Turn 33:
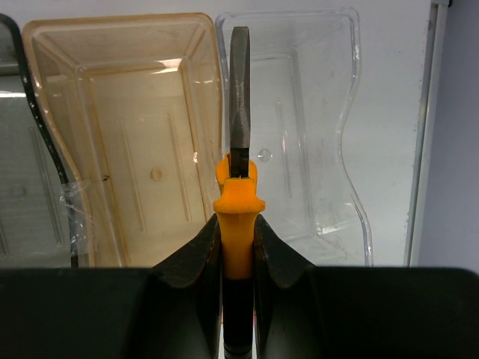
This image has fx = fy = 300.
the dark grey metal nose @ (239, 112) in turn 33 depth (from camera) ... 9.8 cm
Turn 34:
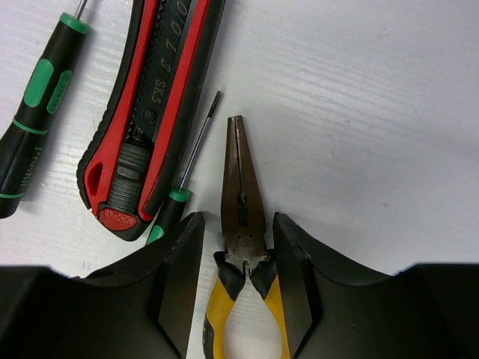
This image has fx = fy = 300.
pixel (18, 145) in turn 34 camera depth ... 12.7 cm
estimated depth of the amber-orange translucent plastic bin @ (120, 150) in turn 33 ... 19.2 cm
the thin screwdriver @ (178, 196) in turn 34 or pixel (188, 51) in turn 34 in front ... pixel (188, 51) in turn 34
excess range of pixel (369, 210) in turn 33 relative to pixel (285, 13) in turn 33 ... 4.8 cm
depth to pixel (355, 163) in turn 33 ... 24.7 cm
